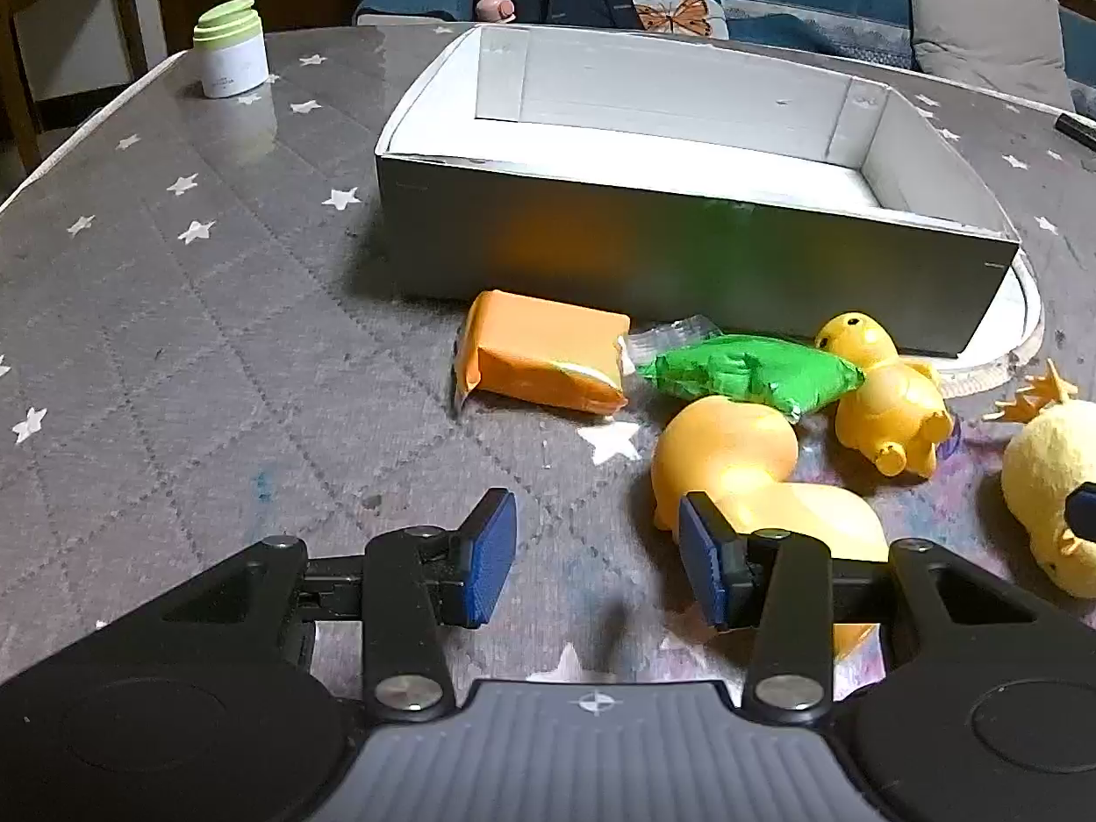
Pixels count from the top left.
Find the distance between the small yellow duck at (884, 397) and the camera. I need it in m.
Depth: 0.218 m.
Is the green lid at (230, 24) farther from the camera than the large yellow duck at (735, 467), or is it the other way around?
The green lid.
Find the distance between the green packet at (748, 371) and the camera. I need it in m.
0.214 m.
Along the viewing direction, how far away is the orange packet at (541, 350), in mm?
It's 236 mm away.
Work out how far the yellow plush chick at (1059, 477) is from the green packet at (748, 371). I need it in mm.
roughly 124 mm
